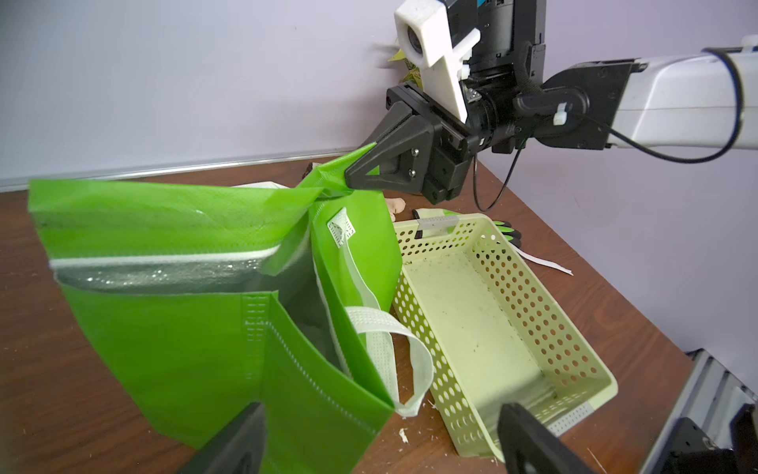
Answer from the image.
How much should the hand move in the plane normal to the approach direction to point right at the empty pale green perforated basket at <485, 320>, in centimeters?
17.2 centimeters to the right; 19.6 centimeters down
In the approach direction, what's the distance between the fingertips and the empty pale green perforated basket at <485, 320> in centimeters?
roughly 27.9 centimeters
